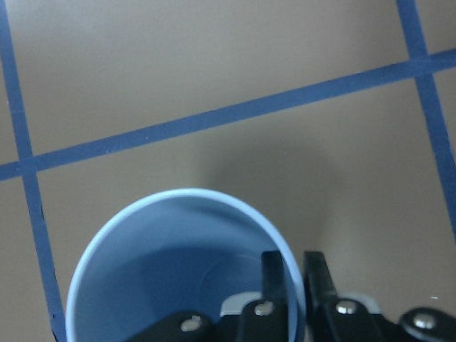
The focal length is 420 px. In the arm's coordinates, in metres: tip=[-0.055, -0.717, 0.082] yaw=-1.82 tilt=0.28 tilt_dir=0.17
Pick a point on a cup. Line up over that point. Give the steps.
Cup: pixel (182, 249)
Where the gripper would land: (293, 280)
Error right in the image ≈ -0.055 m
Error up in the image ≈ 0.008 m
Image right, in the arm's axes = (cos(yaw), sin(yaw)) = (cos(-1.82), sin(-1.82)) = (-0.247, -0.969)
Image up, in the arm's axes = (-sin(yaw), cos(yaw)) = (0.969, -0.247)
Move = error right × image right + error up × image up = -0.055 × (-0.247, -0.969) + 0.008 × (0.969, -0.247) = (0.021, 0.051) m
Goal = tip + move = (-0.055, -0.717) + (0.021, 0.051) = (-0.034, -0.666) m
Length of the move = √(0.021² + 0.051²) = 0.055 m
Lined up already (within 0.02 m)? 0.055 ≥ 0.02, so no
